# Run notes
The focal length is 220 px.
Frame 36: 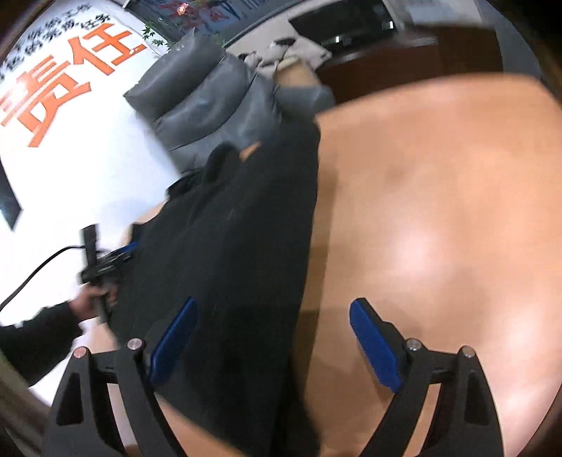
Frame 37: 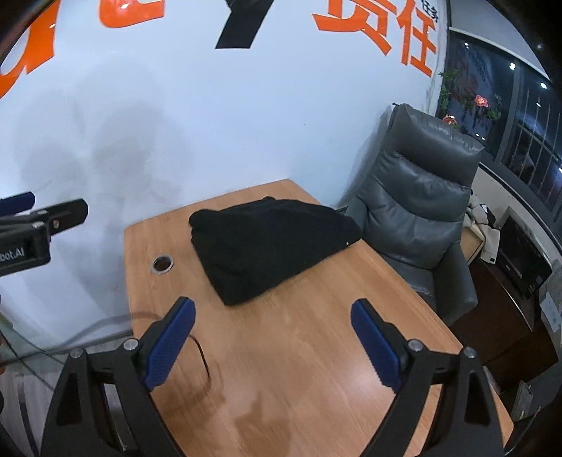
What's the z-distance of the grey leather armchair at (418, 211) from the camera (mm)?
The camera is 883mm from the grey leather armchair at (418, 211).

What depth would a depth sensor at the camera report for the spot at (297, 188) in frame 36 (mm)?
Approximately 191mm.

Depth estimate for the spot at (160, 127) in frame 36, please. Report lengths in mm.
About 866mm from the camera.

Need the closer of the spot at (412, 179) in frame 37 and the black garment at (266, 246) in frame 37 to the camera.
Should be the black garment at (266, 246) in frame 37.

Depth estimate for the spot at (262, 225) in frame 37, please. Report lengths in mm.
Roughly 463mm from the viewpoint.

